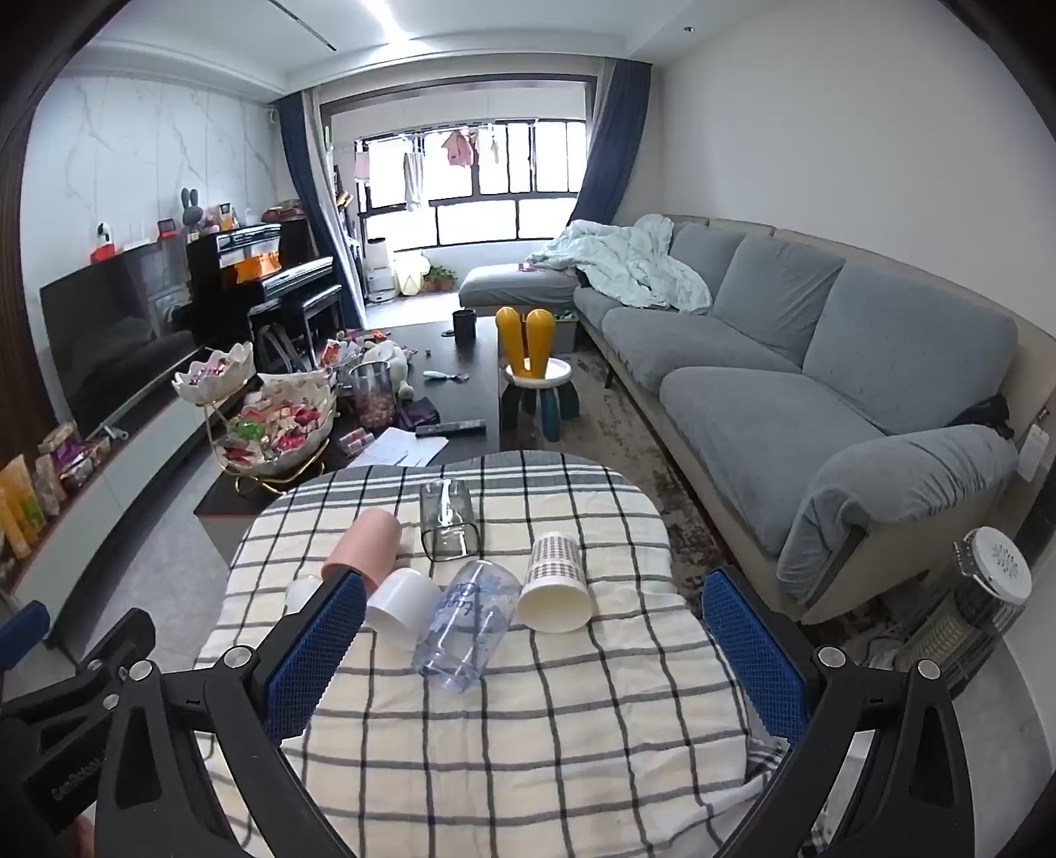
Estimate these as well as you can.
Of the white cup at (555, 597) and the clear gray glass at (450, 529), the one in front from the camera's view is the white cup.
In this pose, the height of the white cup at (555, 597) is 6.9 cm.
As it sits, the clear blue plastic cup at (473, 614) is 6.8 cm tall.
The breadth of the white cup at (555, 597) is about 5.9 cm.
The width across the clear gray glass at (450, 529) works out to 6.3 cm.
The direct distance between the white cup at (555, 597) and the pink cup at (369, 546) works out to 20.5 cm.
